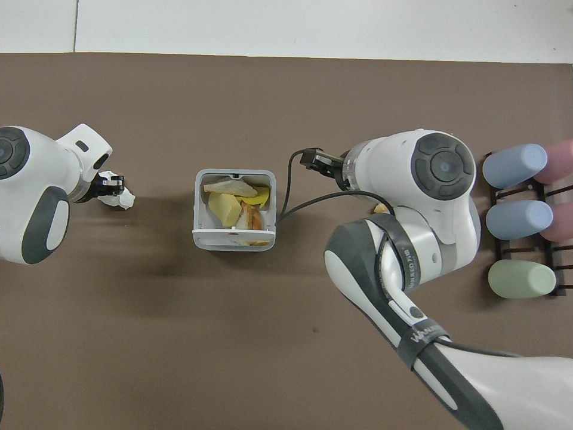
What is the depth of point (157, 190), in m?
0.888
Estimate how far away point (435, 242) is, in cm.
46.2
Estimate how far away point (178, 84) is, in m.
0.925
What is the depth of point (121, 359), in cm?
83.8
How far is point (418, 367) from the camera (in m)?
0.412
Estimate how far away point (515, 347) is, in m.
0.851
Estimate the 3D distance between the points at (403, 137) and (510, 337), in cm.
64.2
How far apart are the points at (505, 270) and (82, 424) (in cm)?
89.5
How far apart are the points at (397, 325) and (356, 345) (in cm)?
46.5
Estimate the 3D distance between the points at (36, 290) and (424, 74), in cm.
96.9
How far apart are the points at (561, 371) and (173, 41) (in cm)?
90.0
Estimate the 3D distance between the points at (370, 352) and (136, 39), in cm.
85.5
